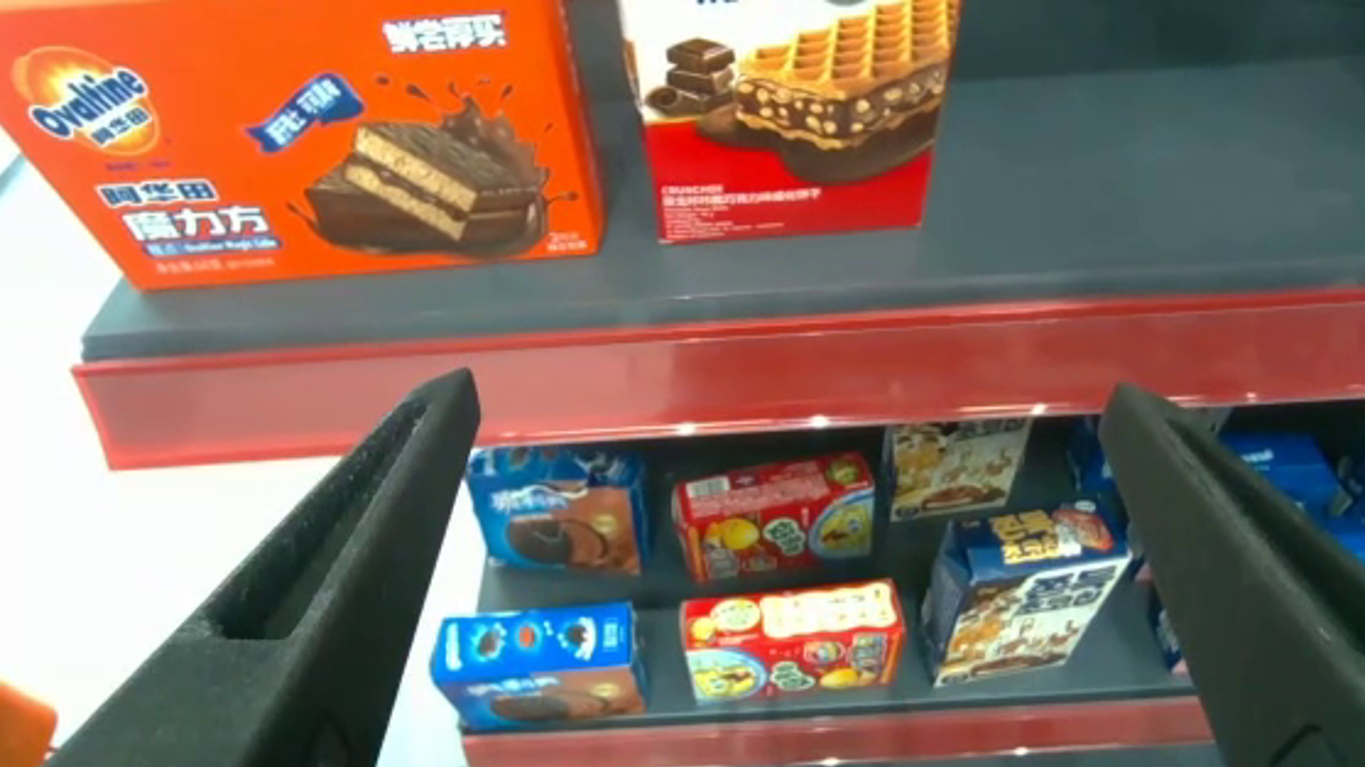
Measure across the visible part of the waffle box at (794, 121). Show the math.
Actual size ≈ 9.0 cm
Edges: (643, 121), (937, 121)
Size in pixels = 937 - 643 = 294 px
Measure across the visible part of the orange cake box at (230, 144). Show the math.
Actual size ≈ 16.7 cm
Edges: (18, 144), (591, 144)
Size in pixels = 591 - 18 = 573 px
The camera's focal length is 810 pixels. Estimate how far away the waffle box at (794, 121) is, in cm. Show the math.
Depth = focal length * actual size / size in pixels = 810 * 9.0 / 294 = 24.8 cm
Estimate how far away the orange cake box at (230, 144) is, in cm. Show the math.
Depth = focal length * actual size / size in pixels = 810 * 16.7 / 573 = 23.6 cm
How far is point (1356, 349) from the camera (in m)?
0.28
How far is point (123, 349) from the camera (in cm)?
26.0
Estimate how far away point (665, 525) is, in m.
0.64
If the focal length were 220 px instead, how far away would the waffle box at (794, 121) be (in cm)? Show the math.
Depth = focal length * actual size / size in pixels = 220 * 9.0 / 294 = 6.7 cm
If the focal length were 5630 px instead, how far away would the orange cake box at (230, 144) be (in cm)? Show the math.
Depth = focal length * actual size / size in pixels = 5630 * 16.7 / 573 = 164.1 cm
